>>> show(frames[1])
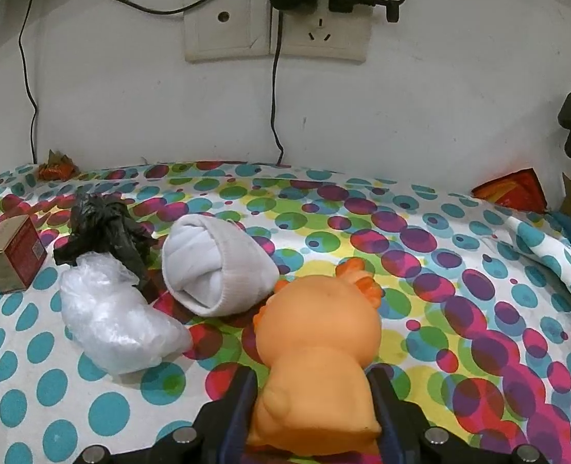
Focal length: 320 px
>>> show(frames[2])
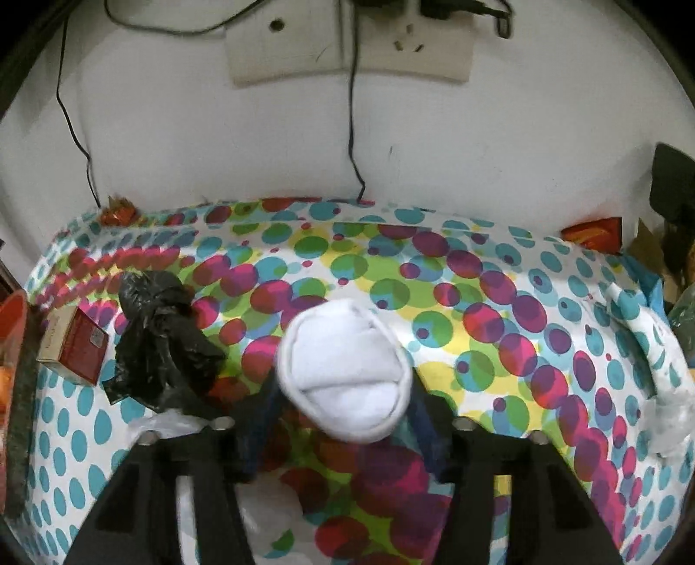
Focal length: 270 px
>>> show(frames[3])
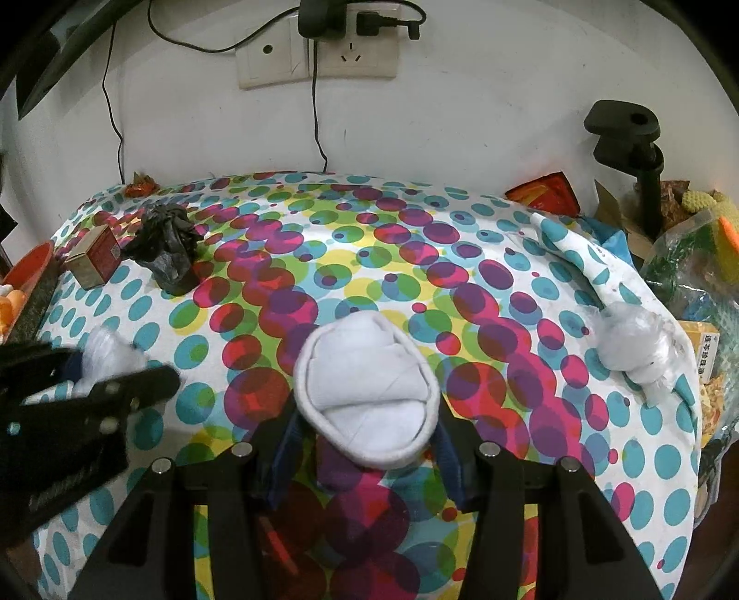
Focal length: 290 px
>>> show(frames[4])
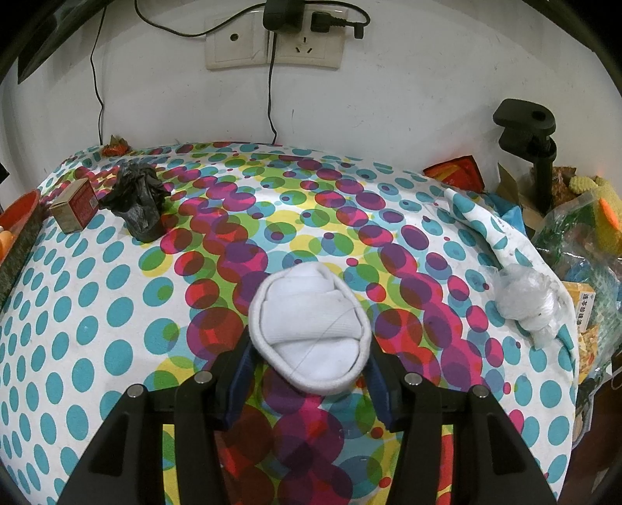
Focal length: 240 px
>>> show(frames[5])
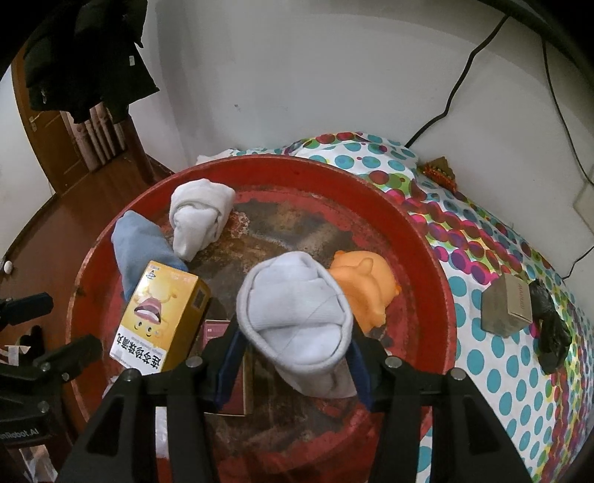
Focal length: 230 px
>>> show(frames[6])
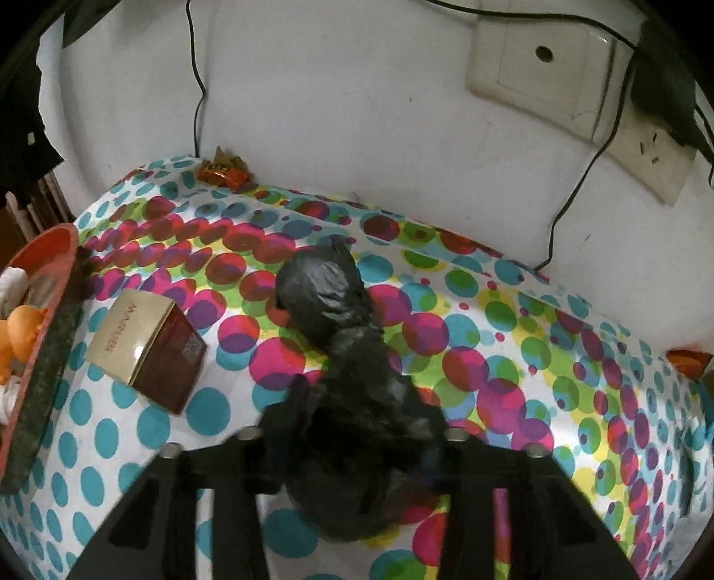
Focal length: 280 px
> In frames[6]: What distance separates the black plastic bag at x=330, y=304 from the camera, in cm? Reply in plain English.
Along the camera's viewing axis, the black plastic bag at x=330, y=304 is 11.8cm out.
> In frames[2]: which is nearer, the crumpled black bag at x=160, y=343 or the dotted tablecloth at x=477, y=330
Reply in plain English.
Of the crumpled black bag at x=160, y=343 and the dotted tablecloth at x=477, y=330, the camera is closer to the crumpled black bag.
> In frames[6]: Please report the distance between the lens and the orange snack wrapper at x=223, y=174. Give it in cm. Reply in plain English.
Looking through the camera, the orange snack wrapper at x=223, y=174 is about 24.1cm away.
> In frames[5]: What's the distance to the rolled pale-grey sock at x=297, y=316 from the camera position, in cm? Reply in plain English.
The rolled pale-grey sock at x=297, y=316 appears at a camera distance of 8.9cm.
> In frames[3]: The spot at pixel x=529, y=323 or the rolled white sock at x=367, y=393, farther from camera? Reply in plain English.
Comparing the rolled white sock at x=367, y=393 and the spot at pixel x=529, y=323, the more distant object is the spot at pixel x=529, y=323.
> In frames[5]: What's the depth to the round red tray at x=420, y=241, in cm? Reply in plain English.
The round red tray at x=420, y=241 lies at roughly 17.3cm from the camera.
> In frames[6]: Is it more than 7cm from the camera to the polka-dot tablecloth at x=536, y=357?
Yes
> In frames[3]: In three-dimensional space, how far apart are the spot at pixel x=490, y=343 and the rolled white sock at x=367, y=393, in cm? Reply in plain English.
The real-world distance between the spot at pixel x=490, y=343 and the rolled white sock at x=367, y=393 is approximately 9.2cm.
